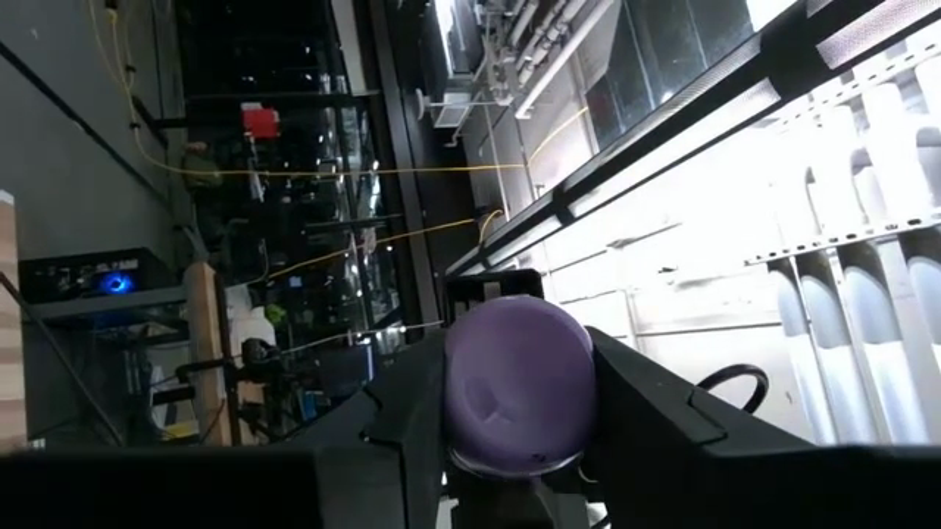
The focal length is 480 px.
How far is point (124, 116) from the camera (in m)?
3.458
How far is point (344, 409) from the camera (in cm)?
6.7
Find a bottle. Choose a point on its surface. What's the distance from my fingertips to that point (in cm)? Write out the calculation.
Where the fingertips would meet: at (517, 352), depth ≈ 11.0 cm
Bottle: at (518, 385), depth ≈ 8.8 cm
Ahead = object depth - fingertip depth = 8.8 - 11.0 = -2.2 cm
Right of the fingertips ≈ -0.2 cm
Down from the fingertips ≈ 0.3 cm
Total distance = √(ahead² + right² + down²) = √((-2.2)² + (-0.2)² + 0.3²) = 2.2 cm
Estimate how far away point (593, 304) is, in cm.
349.5
